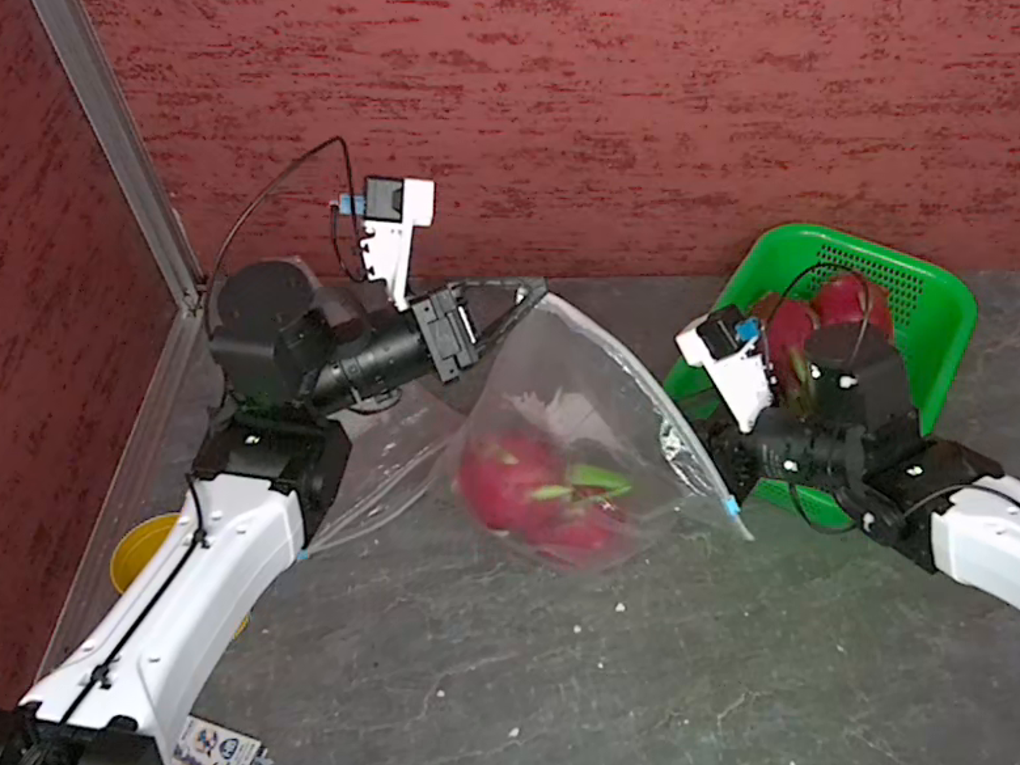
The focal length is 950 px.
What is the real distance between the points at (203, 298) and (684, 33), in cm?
71.2
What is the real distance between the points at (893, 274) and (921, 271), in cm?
3.2
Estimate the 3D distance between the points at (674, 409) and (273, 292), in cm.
30.5
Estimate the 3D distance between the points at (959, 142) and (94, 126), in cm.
97.5
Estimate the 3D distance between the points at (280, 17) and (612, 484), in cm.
59.5
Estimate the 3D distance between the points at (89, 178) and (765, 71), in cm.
75.3
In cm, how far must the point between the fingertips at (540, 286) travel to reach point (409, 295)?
10.3
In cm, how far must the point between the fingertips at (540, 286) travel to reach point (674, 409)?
13.9
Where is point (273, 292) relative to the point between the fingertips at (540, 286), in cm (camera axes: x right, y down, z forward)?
-15.6, 1.5, -12.1
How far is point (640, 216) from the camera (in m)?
1.18
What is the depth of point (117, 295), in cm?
109.5
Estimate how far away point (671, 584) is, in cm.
96.7
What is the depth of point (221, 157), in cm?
112.1
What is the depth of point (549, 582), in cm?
97.1
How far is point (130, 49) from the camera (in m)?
1.01
